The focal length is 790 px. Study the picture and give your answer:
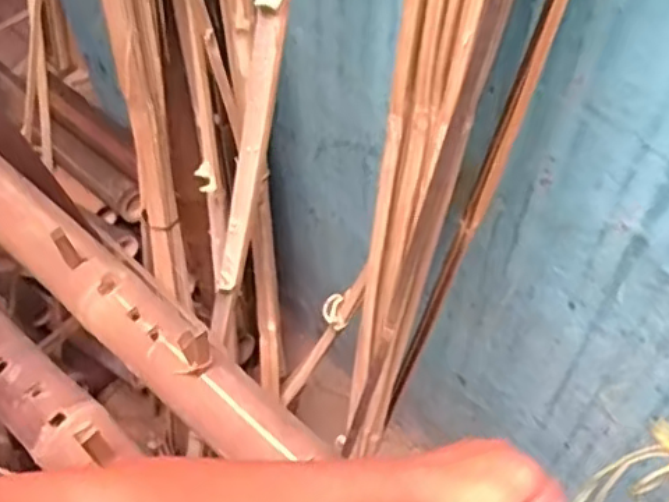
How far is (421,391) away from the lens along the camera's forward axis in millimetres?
1358

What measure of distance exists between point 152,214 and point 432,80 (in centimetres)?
60.9

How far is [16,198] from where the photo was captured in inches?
31.77

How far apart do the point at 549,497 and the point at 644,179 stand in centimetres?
30.6

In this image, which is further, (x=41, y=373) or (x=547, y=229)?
(x=547, y=229)

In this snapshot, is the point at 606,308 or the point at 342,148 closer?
the point at 606,308

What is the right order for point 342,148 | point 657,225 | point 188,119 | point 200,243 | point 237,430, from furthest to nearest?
point 200,243, point 188,119, point 342,148, point 657,225, point 237,430

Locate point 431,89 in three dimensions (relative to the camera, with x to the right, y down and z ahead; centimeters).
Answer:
(7.3, -12.1, 61.3)

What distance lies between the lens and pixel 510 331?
104.8 cm

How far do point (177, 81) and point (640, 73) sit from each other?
68.8 centimetres

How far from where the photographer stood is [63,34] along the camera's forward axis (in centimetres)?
216.8

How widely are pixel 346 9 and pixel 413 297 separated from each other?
0.366 meters

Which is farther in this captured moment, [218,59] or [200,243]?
[200,243]

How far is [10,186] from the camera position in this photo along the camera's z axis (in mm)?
797

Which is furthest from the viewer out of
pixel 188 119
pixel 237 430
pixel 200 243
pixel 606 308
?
pixel 200 243

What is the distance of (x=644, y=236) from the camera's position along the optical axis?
0.748 m

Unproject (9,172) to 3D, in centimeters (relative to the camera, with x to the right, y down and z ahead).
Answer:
(-32.8, -7.9, 79.3)

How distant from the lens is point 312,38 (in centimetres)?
100.0

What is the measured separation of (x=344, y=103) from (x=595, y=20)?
41.9 cm

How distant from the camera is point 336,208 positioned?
1.232 m

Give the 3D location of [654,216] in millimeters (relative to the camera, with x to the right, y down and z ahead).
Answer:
(285, -30, 727)

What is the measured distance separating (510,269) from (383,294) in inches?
10.49

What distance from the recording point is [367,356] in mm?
837
